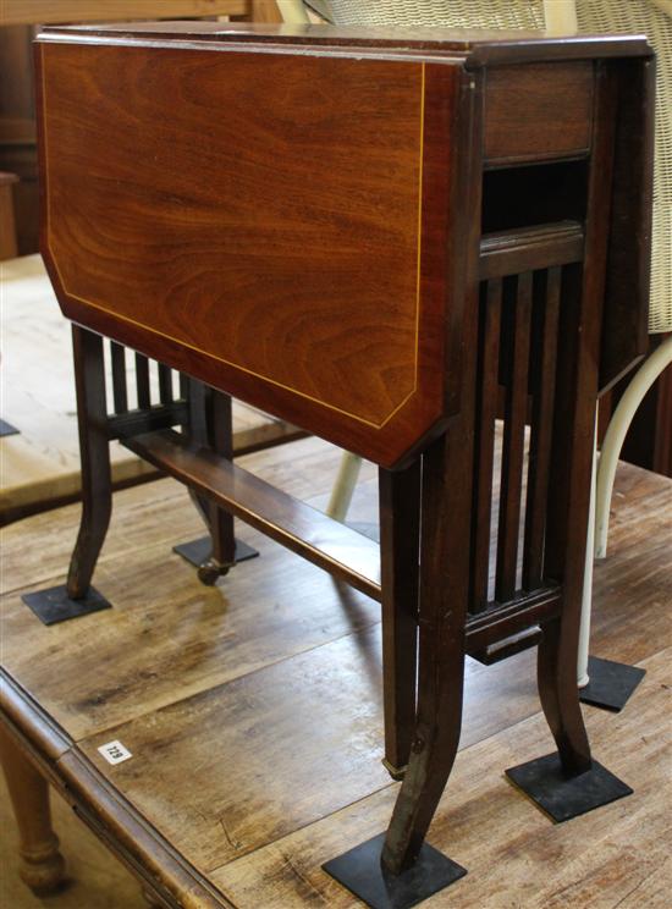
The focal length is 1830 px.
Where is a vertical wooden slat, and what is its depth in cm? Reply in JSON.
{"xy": [514, 442], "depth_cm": 156.6}
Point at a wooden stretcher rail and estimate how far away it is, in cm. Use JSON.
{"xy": [318, 533], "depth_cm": 178.0}
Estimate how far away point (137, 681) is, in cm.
194.7
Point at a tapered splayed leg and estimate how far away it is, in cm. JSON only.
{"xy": [434, 692], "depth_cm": 155.2}
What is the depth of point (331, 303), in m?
1.529
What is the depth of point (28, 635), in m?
2.052
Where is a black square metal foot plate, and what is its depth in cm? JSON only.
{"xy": [566, 788], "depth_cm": 173.1}
